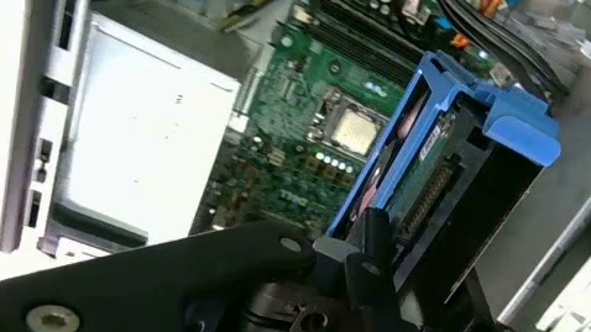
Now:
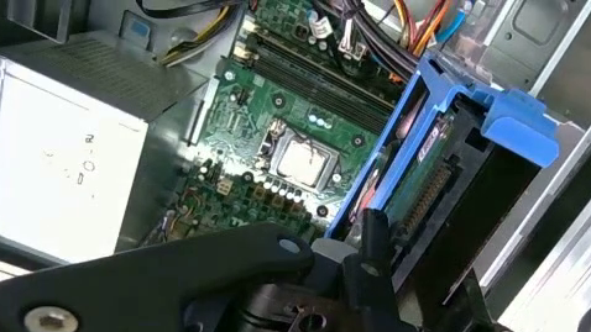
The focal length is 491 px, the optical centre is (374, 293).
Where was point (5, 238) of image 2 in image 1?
[81, 206]
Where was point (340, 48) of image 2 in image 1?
[404, 12]
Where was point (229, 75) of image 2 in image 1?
[286, 42]
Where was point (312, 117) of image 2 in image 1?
[368, 85]
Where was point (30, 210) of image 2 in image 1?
[109, 176]
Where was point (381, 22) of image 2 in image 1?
out of view
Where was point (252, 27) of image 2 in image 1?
out of view
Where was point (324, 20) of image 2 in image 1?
out of view
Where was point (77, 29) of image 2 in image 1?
out of view
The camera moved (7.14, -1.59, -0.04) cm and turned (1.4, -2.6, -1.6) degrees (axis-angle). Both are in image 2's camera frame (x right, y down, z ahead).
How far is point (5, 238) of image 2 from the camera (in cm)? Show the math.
In image 1: (81, 206)
Lens distortion: small
Without the rotation = (81, 206) rotated by (-1.4, 2.6, 1.6) degrees = (114, 213)
Shift in x = 114 − 5 = 109 px
Pixels from centre = 114 − 374 = -260 px
Depth = (focal length × move right − pixels from centre × move ahead) / shift = (491 × 7.14 − (-260) × (-0.04)) / 109 = (3505.74 − 10.4) / 109 = 3495.34 / 109 = 32.1 cm
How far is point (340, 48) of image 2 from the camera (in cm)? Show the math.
In image 1: (404, 12)
Lens distortion: small
Without the rotation = (404, 12) rotated by (-1.4, 2.6, 1.6) degrees = (433, 28)
Shift in x = 433 − 340 = 93 px
Pixels from centre = 433 − 374 = 59 px
Depth = (focal length × move right − pixels from centre × move ahead) / shift = (491 × 7.14 − 59 × (-0.04)) / 93 = (3505.74 − (-2.36)) / 93 = 3508.1 / 93 = 37.7 cm
